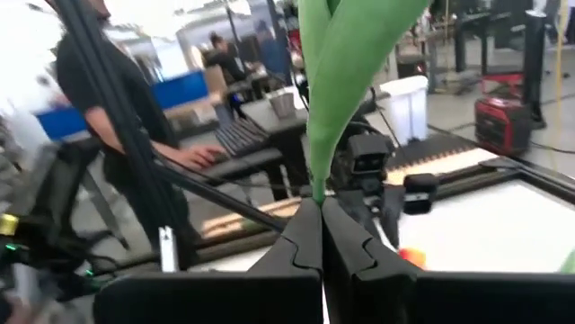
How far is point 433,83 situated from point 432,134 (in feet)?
6.014

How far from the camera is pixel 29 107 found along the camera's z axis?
131.04 inches

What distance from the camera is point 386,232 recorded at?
1.174 ft

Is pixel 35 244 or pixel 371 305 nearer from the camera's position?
pixel 371 305

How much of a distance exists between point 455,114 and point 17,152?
17.103ft

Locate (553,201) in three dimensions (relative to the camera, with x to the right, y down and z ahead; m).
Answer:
(0.483, 0.068, 0.529)

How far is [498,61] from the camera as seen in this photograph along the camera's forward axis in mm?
3969

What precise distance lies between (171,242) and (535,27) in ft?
10.823

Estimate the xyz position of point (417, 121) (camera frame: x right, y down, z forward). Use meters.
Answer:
(1.352, -0.464, 3.114)

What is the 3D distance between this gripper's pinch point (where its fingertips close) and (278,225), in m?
0.512

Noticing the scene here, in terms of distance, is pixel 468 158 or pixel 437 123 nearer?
pixel 468 158

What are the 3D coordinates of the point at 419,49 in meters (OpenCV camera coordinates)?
(1.989, -1.799, 4.502)

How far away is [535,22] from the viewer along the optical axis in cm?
246.6

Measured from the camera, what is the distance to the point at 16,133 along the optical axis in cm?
331.0

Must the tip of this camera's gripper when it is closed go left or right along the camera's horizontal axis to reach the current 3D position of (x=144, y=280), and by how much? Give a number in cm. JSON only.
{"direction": "left", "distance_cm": 2.8}

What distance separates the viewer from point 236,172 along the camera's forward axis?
3.106ft

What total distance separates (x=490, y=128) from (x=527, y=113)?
0.288 m

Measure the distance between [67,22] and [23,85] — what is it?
403.7 cm

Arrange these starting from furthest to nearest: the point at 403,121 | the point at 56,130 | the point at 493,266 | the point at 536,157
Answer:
the point at 403,121 → the point at 536,157 → the point at 56,130 → the point at 493,266

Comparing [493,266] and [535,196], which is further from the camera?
[535,196]

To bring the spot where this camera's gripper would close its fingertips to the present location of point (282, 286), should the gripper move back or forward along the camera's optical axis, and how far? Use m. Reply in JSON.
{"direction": "back", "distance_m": 0.076}

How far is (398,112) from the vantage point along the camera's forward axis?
10.024 ft

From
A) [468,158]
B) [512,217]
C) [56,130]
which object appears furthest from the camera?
[56,130]

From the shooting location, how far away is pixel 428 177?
15.25 inches

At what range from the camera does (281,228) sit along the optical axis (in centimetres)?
60.9

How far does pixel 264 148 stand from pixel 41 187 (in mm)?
610

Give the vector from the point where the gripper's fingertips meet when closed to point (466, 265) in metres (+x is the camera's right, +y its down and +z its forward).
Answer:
(0.263, 0.139, 0.339)
